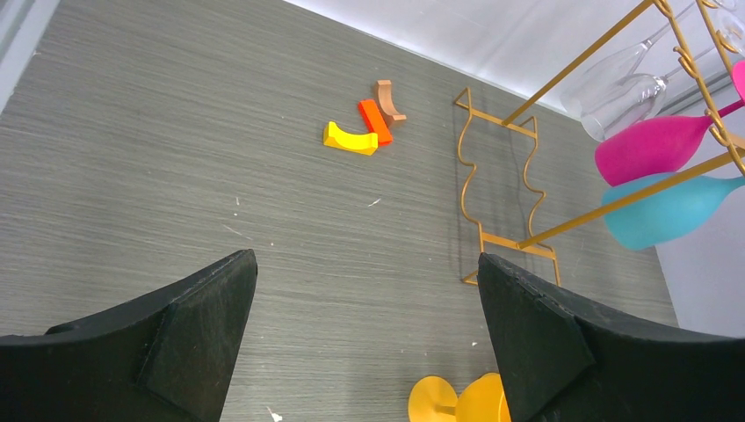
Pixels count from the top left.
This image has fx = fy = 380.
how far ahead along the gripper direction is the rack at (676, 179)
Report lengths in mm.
192 millimetres
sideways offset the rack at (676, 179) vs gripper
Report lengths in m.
Right 0.318 metres
